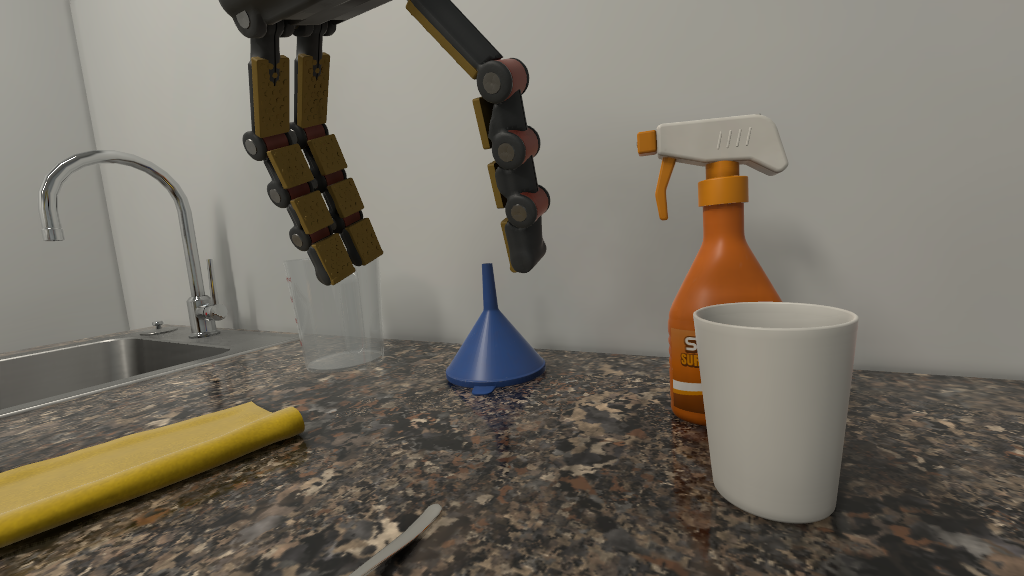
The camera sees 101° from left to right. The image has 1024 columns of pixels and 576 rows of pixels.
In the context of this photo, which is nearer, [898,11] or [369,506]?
[369,506]

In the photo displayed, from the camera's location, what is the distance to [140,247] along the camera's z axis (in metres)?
1.13

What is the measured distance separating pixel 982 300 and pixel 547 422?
0.38 metres

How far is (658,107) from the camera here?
46.2cm

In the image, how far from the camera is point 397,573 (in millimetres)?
197

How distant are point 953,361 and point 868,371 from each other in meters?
0.06

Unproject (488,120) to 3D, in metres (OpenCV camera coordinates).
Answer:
(-0.010, -0.069, 0.174)

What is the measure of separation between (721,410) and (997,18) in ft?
1.33

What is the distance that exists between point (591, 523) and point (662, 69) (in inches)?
17.46

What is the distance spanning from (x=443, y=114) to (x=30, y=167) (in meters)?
1.21

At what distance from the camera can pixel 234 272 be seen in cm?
91.9

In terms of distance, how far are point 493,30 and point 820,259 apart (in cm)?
46.2

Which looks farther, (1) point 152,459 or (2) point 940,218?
(2) point 940,218

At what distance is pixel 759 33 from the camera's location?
0.41 metres

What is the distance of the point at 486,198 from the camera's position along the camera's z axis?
584 millimetres

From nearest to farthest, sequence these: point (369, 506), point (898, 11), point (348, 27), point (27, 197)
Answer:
point (369, 506) → point (898, 11) → point (348, 27) → point (27, 197)

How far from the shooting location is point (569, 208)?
52.7cm

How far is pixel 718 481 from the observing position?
0.23m

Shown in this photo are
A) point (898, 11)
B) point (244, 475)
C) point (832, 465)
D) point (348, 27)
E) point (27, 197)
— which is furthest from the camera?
point (27, 197)

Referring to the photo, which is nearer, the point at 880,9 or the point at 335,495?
the point at 335,495

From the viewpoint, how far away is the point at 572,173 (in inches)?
20.44

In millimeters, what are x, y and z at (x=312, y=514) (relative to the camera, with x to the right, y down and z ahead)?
(-116, 132, 247)

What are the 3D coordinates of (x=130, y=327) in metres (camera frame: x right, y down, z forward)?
(-1.107, 0.115, 1.229)
